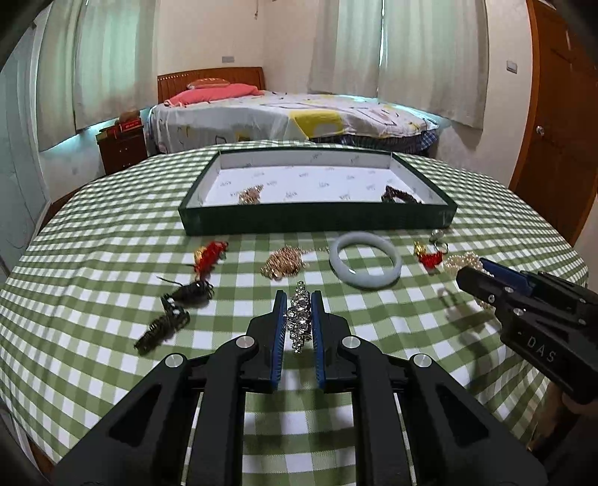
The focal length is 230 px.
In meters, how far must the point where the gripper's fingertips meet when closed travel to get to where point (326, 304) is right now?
0.05

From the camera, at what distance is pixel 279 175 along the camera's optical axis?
1.208ft

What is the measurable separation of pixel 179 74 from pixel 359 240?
8.818 feet

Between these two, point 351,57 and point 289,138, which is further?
point 351,57

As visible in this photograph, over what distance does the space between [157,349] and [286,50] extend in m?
2.99

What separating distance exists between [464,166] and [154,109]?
277.6 centimetres

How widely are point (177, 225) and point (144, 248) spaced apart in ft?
0.17

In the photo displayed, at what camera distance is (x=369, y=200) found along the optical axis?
0.31 meters

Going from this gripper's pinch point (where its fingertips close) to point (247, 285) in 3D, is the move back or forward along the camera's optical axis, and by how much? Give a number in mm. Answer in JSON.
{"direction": "forward", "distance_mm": 56}

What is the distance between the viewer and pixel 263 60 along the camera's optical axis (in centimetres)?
231.4

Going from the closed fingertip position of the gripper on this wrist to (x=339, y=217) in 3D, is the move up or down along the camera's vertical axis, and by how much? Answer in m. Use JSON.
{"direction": "up", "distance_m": 0.060}

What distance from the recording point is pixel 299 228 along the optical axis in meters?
0.24

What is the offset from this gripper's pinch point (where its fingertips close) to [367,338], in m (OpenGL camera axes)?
(0.048, -0.034, -0.018)

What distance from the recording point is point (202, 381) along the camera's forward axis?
0.206ft

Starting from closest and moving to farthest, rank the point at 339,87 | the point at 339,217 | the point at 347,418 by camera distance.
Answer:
the point at 347,418
the point at 339,217
the point at 339,87

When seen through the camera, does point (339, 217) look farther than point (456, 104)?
No

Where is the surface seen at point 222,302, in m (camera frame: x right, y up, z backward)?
(-0.061, -0.048, -0.171)

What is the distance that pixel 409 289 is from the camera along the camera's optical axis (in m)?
0.18

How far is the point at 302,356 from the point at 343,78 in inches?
87.47

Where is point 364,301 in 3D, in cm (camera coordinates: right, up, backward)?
(5.3, -4.8, -17.7)

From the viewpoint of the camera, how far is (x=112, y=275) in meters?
0.18

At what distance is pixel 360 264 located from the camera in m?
0.21

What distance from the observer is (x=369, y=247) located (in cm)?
23.0

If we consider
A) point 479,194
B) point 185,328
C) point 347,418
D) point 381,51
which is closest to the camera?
point 347,418

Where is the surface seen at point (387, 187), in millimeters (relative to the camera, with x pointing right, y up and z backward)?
(129, 80, -319)

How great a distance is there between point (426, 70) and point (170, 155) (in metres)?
1.78

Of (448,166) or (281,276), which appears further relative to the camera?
(448,166)
